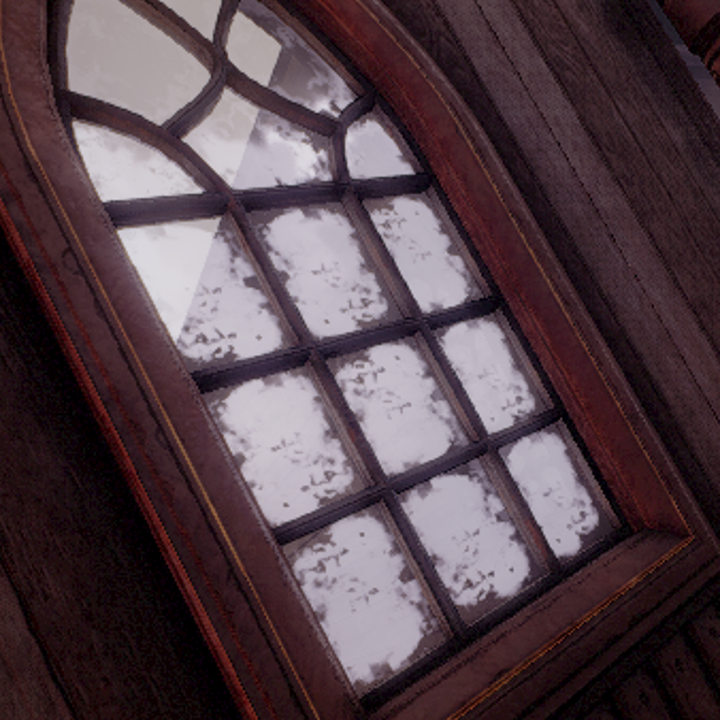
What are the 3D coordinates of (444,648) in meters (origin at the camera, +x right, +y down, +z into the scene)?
(0.16, 0.56, 1.25)

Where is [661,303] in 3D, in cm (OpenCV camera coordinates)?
(94, -17, 208)

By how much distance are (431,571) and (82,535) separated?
63cm

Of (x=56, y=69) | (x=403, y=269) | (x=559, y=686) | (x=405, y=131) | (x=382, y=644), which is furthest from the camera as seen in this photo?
(x=382, y=644)

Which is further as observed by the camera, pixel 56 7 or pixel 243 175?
pixel 243 175

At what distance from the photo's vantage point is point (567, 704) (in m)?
1.24

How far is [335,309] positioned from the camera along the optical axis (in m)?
5.36

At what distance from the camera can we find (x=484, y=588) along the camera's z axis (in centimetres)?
466

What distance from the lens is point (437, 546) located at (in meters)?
5.01

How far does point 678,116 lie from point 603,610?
2121mm

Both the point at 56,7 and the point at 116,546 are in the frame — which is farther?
the point at 56,7

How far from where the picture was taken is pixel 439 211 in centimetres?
189

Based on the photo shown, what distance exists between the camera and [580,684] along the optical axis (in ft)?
4.00

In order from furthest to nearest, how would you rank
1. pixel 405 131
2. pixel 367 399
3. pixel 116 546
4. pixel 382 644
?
pixel 382 644 → pixel 367 399 → pixel 405 131 → pixel 116 546

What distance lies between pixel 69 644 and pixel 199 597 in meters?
0.19

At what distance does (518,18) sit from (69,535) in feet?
7.20

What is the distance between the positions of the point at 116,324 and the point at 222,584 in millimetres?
472

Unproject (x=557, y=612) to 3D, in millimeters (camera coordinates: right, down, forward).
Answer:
(408, 524, 1309)

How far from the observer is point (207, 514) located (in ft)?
3.69

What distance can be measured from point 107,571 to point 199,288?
4.97 metres

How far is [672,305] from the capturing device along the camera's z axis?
6.87 ft

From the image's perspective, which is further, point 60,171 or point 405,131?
point 405,131

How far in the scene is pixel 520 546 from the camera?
418 centimetres
